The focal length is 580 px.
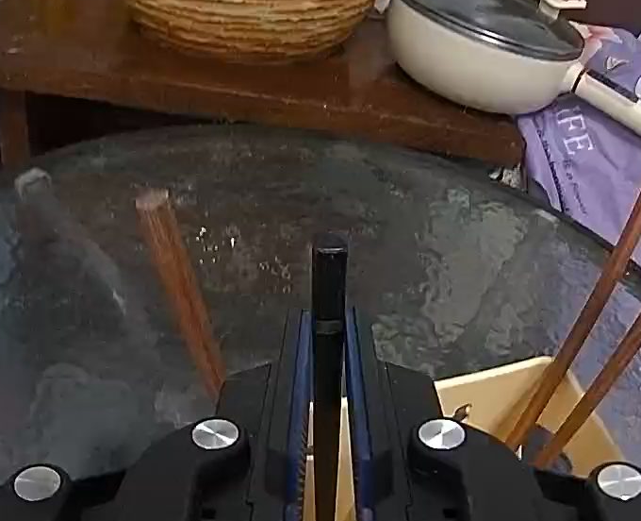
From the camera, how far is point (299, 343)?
0.374 ft

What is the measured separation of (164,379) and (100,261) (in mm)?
119

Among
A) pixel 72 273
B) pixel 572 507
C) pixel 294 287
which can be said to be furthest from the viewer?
pixel 294 287

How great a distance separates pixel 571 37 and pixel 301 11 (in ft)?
1.278

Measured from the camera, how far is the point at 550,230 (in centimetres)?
58.5

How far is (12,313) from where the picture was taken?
1.221ft

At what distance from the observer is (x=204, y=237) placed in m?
0.476

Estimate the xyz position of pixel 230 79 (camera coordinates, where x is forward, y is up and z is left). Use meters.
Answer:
(0.678, 0.219, 0.111)

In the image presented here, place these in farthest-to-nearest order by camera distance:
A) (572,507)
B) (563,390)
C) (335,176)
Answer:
(335,176), (563,390), (572,507)

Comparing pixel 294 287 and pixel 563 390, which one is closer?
pixel 563 390

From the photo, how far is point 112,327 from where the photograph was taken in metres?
0.388

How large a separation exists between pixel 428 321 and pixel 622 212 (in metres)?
0.425

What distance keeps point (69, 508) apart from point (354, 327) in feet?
0.217

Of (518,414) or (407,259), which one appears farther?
(407,259)

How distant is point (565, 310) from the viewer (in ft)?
1.623

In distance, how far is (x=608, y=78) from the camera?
0.696 meters

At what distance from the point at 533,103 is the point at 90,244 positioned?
1.896 ft

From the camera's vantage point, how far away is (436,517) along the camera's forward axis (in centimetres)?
7.4

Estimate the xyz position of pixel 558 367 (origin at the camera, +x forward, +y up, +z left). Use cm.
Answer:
(22.3, -4.7, -9.7)

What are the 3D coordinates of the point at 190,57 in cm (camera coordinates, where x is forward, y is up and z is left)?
(70.8, 26.1, 17.1)

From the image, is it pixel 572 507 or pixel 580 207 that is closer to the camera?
pixel 572 507

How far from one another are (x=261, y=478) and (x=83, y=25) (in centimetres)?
80.5

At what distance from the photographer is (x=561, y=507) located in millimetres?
74
